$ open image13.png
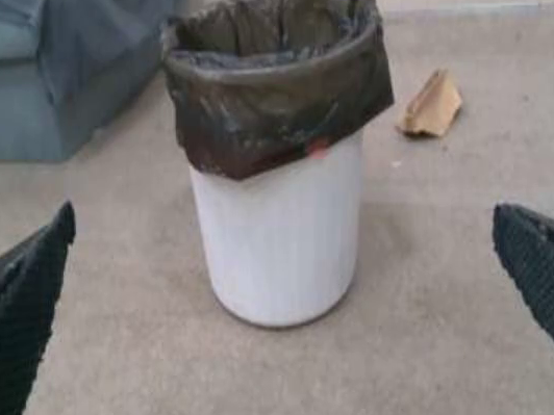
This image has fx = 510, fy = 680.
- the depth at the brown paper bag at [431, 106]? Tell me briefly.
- About 101.4 cm from the camera.
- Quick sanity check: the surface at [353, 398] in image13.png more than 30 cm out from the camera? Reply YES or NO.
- YES
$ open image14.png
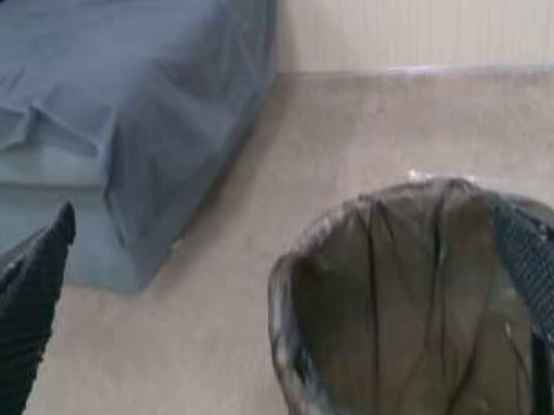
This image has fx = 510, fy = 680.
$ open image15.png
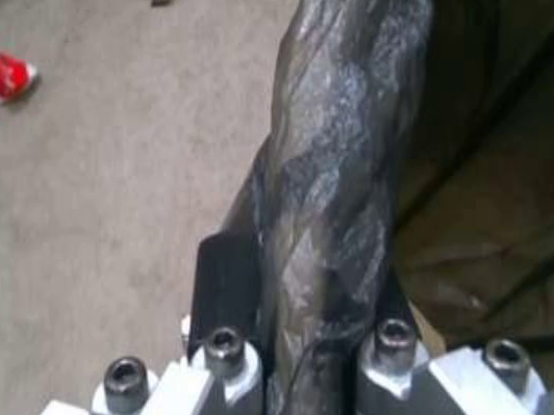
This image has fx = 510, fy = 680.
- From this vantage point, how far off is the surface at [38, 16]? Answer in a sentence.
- It's 104.3 cm away.
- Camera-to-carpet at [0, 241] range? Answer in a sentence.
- It's 70.1 cm away.
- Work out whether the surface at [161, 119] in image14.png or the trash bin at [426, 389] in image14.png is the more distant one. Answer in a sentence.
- The surface at [161, 119] in image14.png lies farther out.
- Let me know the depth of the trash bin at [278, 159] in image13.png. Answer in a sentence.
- The trash bin at [278, 159] in image13.png sits about 52.1 cm away.
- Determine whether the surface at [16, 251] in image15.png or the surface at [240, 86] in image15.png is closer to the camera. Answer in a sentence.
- The surface at [16, 251] in image15.png is in front.
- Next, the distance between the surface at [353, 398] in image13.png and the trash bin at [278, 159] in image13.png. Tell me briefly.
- Straight line: 19.8 cm.
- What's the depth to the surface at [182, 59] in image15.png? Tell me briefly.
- Estimated at 94.7 cm.
